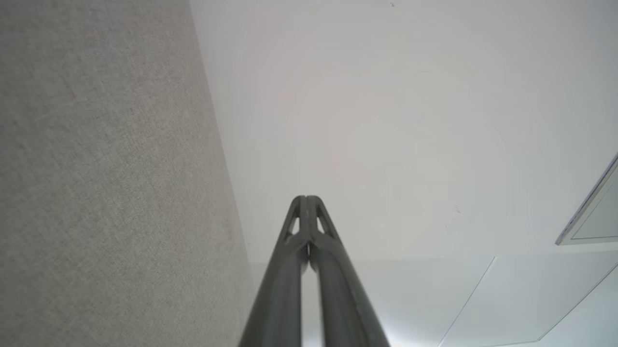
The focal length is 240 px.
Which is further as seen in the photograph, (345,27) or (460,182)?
(460,182)

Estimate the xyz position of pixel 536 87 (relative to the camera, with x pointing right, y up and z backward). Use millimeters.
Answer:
(511, 166, -506)

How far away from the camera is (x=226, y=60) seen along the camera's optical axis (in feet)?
1.699

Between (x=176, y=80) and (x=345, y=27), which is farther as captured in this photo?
(x=345, y=27)

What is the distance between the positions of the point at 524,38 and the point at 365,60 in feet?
1.062

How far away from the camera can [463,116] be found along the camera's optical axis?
21.64 inches

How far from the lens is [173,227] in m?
0.237

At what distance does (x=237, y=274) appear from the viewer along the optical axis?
0.436 meters

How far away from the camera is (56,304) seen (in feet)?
0.419

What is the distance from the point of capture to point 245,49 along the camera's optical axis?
1.666 ft

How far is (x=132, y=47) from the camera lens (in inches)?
7.57

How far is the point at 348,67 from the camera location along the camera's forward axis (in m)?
0.520

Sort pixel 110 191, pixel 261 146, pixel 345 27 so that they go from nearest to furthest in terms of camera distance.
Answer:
pixel 110 191 → pixel 345 27 → pixel 261 146

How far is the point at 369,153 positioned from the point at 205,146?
0.421m

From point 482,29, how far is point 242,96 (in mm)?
522

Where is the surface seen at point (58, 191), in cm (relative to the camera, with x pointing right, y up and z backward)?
(-14.4, -1.7, -13.1)

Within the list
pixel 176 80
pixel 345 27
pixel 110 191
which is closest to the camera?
pixel 110 191

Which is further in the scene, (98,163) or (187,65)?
(187,65)

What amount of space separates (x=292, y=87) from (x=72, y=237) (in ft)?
1.564

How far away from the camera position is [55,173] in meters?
0.130

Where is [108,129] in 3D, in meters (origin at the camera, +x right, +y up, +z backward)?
(-0.143, 0.024, -0.167)

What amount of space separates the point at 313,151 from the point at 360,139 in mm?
126

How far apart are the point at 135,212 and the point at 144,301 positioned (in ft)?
0.257
